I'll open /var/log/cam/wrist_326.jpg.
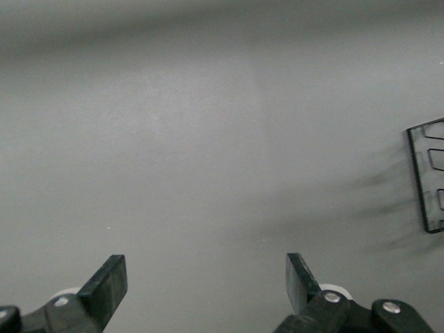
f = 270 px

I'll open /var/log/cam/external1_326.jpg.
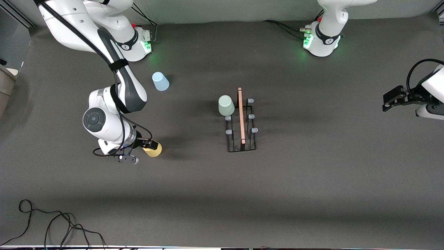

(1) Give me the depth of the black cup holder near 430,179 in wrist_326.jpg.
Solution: Its depth is about 560 mm.
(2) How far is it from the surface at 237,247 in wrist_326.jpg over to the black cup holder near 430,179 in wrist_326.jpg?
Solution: It comes to 426 mm.
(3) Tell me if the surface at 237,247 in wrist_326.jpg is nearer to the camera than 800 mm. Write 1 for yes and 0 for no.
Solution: 1
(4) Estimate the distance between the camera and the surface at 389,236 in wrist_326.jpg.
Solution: Close to 574 mm.
